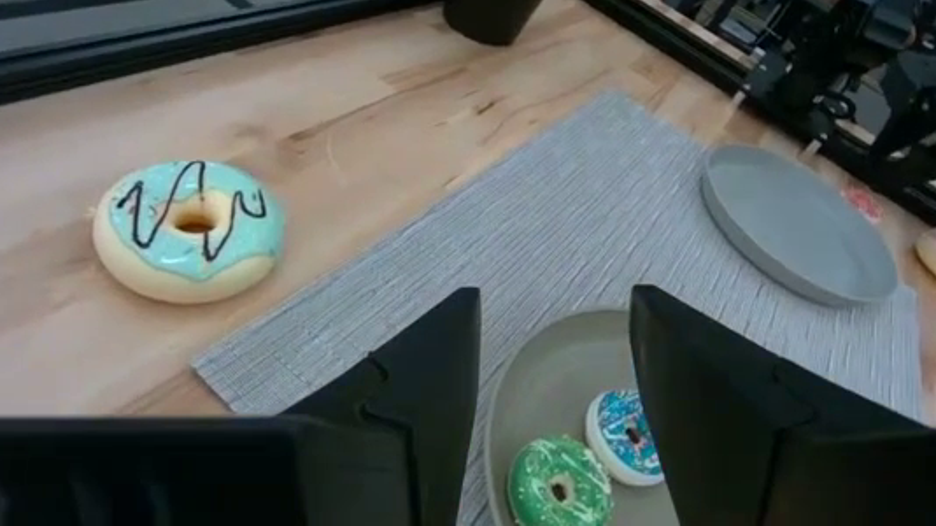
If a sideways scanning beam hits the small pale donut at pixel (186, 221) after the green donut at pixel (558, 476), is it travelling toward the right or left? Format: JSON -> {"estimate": "left"}
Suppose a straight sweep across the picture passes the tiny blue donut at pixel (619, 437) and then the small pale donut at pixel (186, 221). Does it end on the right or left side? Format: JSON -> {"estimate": "left"}
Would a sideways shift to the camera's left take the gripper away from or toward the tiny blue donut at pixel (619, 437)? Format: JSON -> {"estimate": "away from"}
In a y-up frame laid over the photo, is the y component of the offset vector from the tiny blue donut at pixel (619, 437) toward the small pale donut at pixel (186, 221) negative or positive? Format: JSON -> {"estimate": "positive"}
